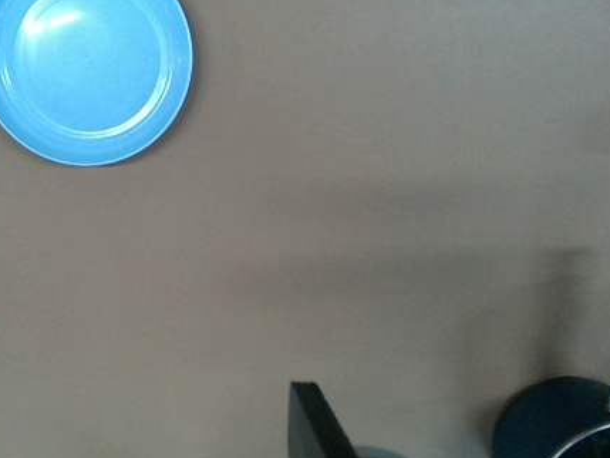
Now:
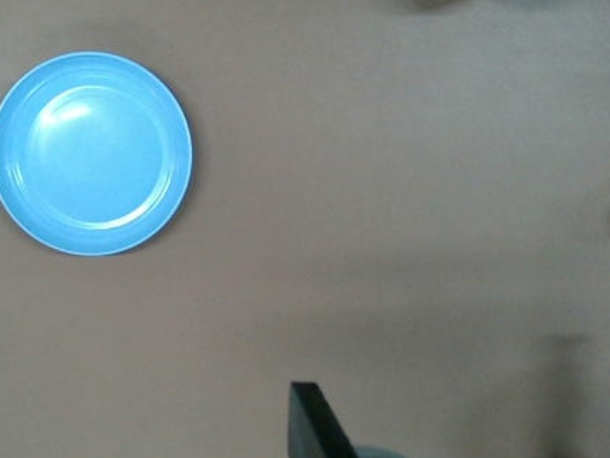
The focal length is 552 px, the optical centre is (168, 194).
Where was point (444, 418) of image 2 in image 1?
[441, 330]
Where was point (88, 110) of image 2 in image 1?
[81, 8]
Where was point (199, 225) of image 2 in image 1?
[199, 134]
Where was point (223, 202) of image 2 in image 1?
[225, 110]
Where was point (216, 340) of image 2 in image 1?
[216, 253]
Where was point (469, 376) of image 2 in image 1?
[469, 288]
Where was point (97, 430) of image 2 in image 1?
[95, 342]
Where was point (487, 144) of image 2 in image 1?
[505, 49]
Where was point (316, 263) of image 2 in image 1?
[320, 175]
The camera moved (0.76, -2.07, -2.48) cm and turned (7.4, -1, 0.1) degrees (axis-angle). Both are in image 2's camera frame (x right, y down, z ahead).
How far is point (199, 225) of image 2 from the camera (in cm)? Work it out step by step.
Same point in image 1: (199, 134)
Lens distortion: small
With the camera's turn undone = (199, 134) rotated by (-7.4, 1, -0.1) degrees = (208, 205)
Shift in y = 205 − 225 = -20 px
Pixels from centre = 205 − 194 = 11 px
Depth = (focal length × move down − pixels from centre × move ahead) / shift = (552 × (-2.07) − 11 × (-2.48)) / (-20) = (-1142.64 − (-27.28)) / (-20) = -1115.36 / (-20) = 55.8 cm
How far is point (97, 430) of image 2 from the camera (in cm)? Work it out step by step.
Same point in image 1: (95, 342)
Lens distortion: small
With the camera's turn undone = (95, 342) rotated by (-7.4, 1, -0.1) degrees = (102, 421)
Shift in y = 421 − 430 = -9 px, too small to triangulate
Estimated depth ≈ 58.4 cm
